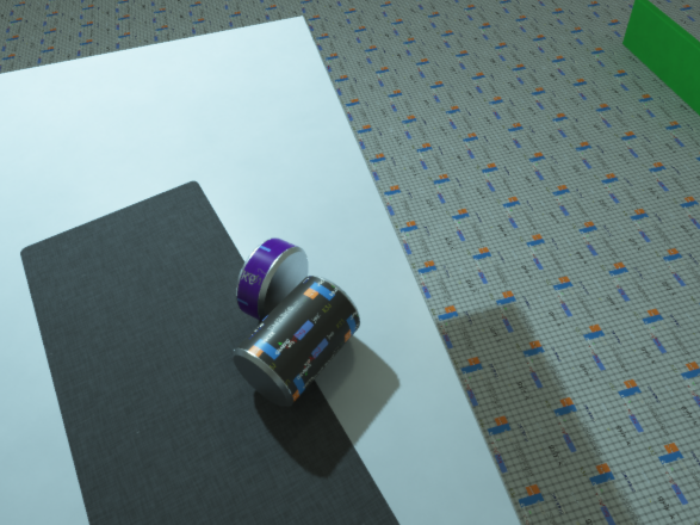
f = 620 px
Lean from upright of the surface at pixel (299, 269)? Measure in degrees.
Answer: 0°
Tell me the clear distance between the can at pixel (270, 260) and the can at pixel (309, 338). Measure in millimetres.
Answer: 6 mm
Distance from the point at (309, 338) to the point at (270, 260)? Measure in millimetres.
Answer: 90 mm
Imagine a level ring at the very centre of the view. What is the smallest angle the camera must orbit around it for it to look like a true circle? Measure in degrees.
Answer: 40°
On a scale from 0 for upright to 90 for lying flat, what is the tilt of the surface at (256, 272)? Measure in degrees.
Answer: 61°
